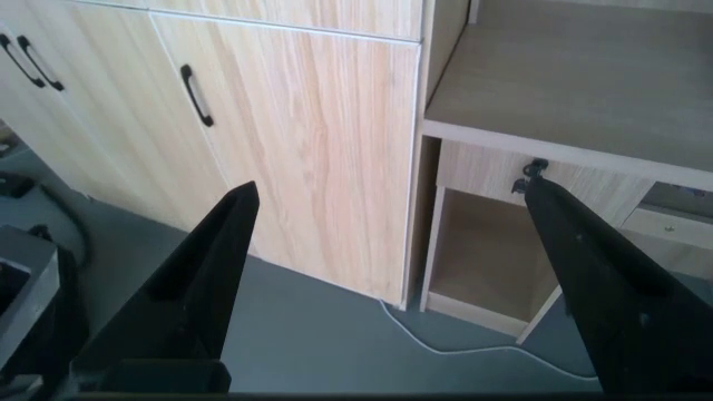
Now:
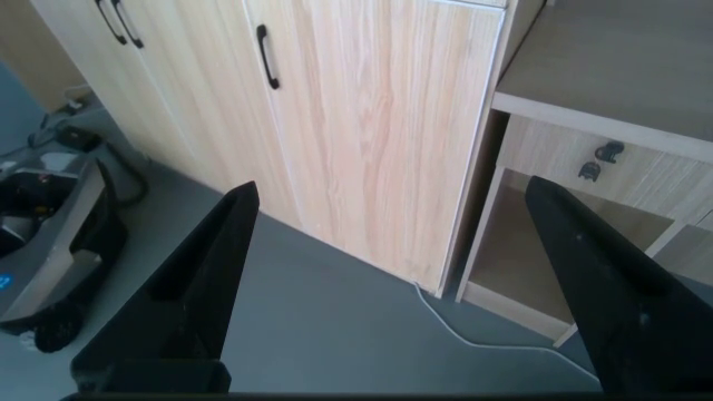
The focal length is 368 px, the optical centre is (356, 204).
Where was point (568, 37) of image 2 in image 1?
[491, 55]
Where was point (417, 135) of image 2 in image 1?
[356, 163]
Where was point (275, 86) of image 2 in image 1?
[209, 123]
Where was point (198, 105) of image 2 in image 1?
[133, 144]
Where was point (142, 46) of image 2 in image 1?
[62, 88]
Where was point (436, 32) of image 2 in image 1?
[358, 67]
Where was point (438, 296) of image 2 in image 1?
[402, 309]
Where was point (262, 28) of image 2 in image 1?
[186, 68]
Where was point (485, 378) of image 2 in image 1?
[454, 385]
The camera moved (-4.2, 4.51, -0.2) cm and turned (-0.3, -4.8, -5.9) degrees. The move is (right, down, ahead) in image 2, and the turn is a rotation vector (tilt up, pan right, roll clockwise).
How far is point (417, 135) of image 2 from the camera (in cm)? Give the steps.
In image 1: (356, 163)
Lens distortion: small
Without the rotation = (356, 163) rotated by (0.3, 4.8, 5.9) degrees = (391, 163)
Parallax in y = 163 − 135 = 28 px
Pixels from centre = 163 − 204 = -41 px
Depth = (focal length × move down − pixels from centre × move ahead) / parallax = (368 × 4.51 − (-41) × (-0.2)) / 28 = (1659.68 − 8.2) / 28 = 1651.48 / 28 = 59.0 cm
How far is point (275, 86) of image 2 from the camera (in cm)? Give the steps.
In image 1: (209, 123)
Lens distortion: small
Without the rotation = (209, 123) rotated by (0.3, 4.8, 5.9) degrees = (252, 111)
Parallax in y = 111 − 86 = 25 px
Pixels from centre = 111 − 204 = -93 px
Depth = (focal length × move down − pixels from centre × move ahead) / parallax = (368 × 4.51 − (-93) × (-0.2)) / 25 = (1659.68 − 18.6) / 25 = 1641.08 / 25 = 65.6 cm
